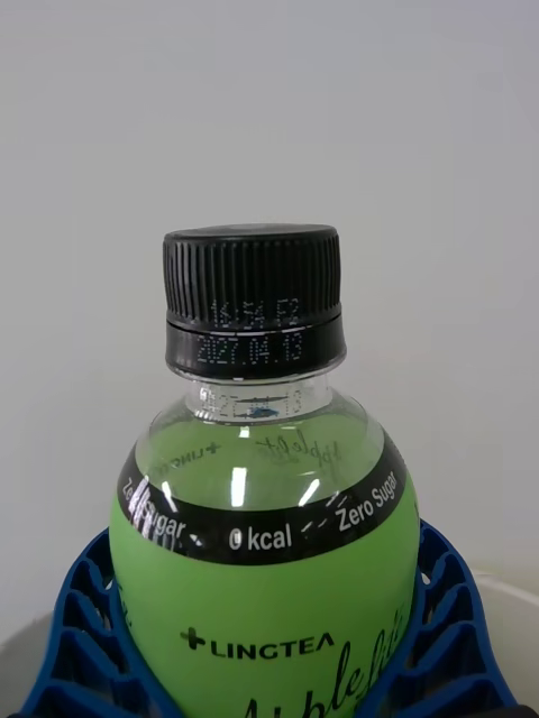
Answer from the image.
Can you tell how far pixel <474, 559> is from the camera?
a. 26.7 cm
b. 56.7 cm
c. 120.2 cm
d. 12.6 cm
a
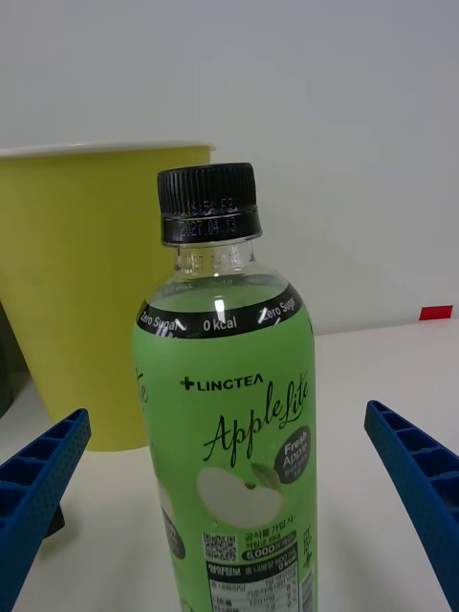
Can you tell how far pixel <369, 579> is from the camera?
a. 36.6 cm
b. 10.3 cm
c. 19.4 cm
c
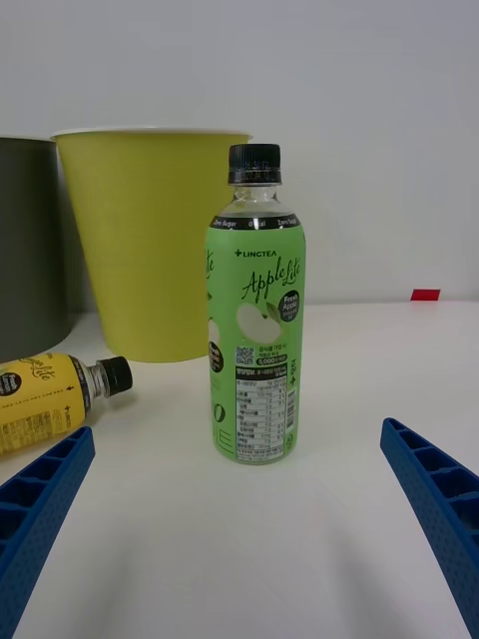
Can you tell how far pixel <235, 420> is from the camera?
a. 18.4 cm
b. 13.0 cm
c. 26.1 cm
c
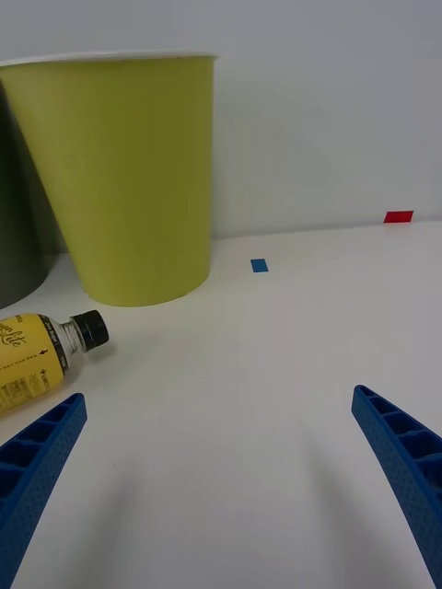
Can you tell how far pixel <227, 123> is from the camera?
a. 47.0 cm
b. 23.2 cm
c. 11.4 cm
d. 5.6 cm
a
